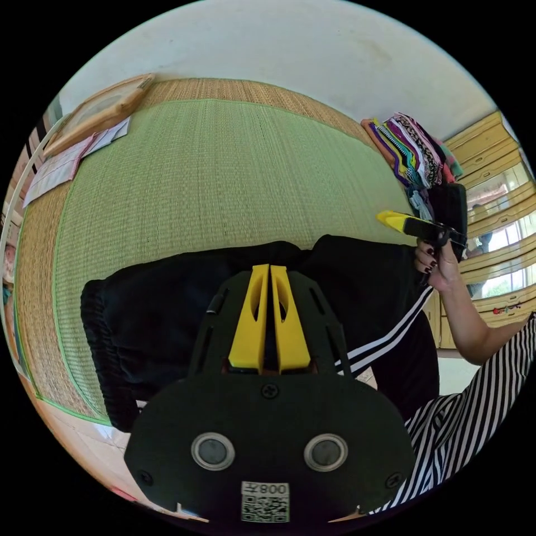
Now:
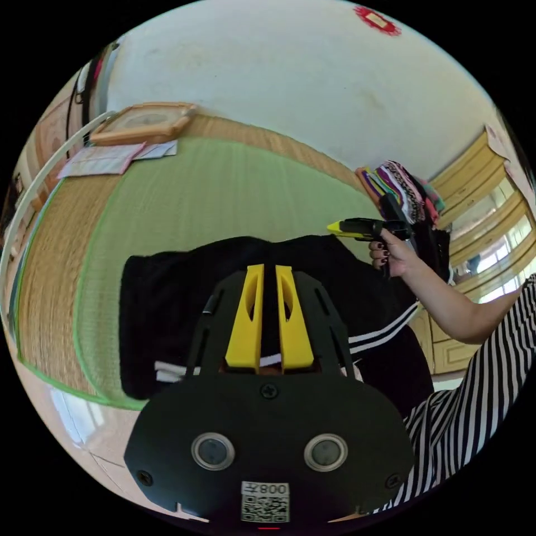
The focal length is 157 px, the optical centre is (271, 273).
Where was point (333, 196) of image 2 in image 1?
[336, 151]
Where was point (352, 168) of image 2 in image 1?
[357, 119]
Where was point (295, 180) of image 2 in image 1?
[284, 134]
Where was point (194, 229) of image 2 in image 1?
[145, 227]
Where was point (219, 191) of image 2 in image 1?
[177, 165]
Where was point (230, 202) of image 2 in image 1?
[190, 178]
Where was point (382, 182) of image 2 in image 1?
[393, 137]
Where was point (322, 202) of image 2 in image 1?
[322, 159]
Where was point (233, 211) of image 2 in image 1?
[194, 190]
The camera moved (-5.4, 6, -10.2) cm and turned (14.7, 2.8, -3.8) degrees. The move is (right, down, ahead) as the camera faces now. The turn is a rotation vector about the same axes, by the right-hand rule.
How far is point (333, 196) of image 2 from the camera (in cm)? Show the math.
Same point in image 1: (336, 151)
Lens distortion: too large to triangulate
Depth ≈ 66.9 cm
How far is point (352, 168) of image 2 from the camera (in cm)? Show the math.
Same point in image 1: (357, 119)
Lens distortion: too large to triangulate
Depth ≈ 106.3 cm
